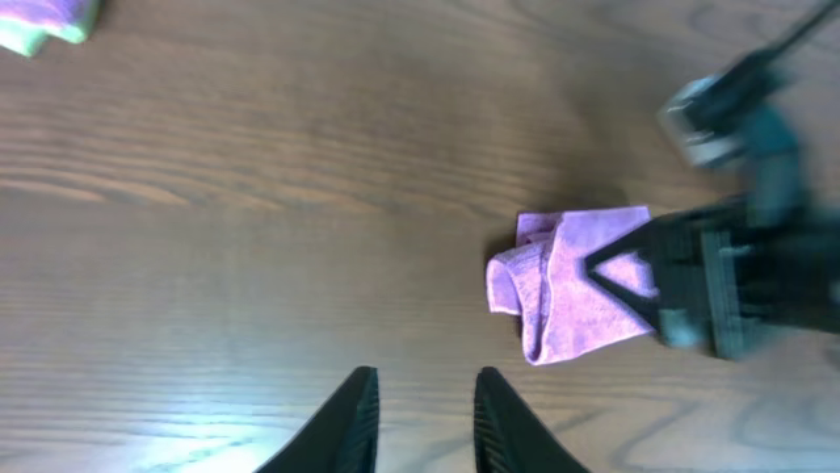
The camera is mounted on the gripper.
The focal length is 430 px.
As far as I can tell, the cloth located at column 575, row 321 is 37.6 centimeters from the camera.
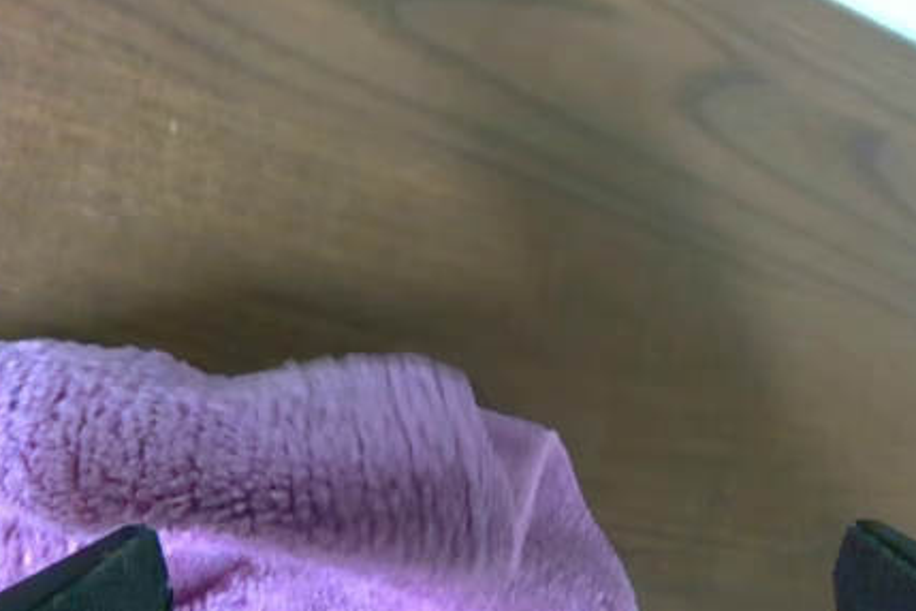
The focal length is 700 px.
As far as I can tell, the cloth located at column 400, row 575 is 16.9 centimeters from the camera.
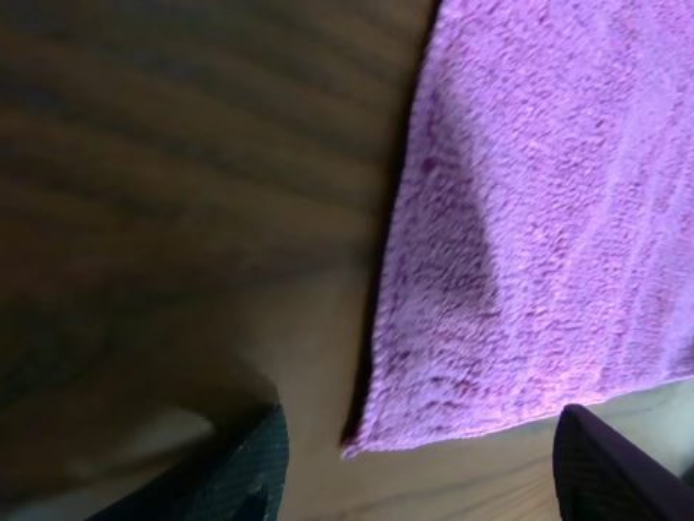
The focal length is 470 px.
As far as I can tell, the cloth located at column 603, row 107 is 14.8 centimeters from the camera.
